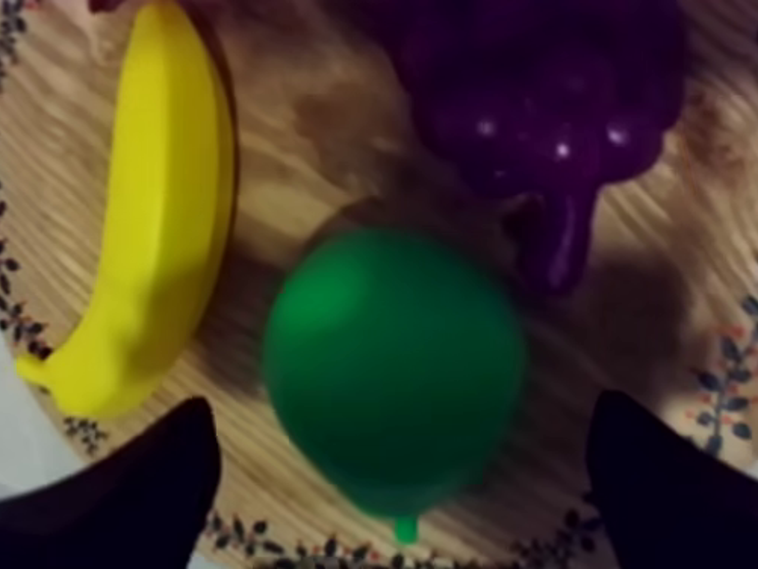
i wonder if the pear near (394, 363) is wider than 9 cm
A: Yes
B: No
B
